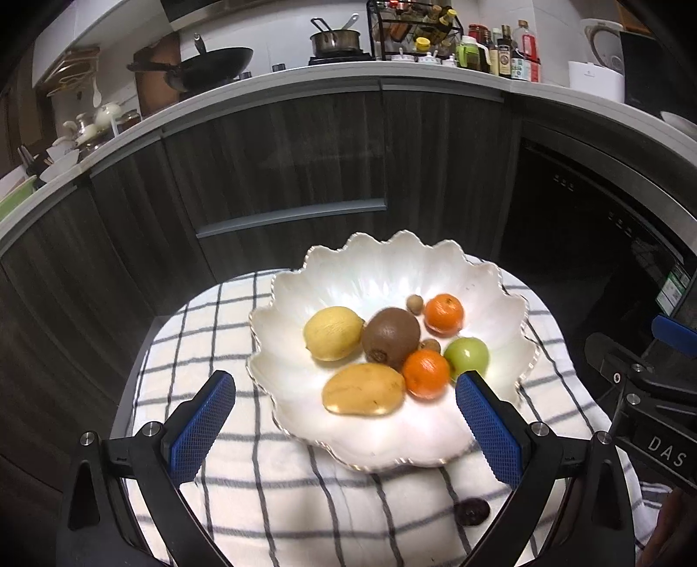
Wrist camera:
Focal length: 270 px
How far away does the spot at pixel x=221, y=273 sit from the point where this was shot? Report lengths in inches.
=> The depth is 33.3 inches.
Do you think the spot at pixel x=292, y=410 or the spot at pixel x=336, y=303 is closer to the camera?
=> The spot at pixel x=292, y=410 is nearer the lens.
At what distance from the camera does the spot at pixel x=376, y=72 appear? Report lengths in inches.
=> It's roughly 18.1 inches from the lens.
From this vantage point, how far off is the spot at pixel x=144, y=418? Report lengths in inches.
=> About 9.5 inches.
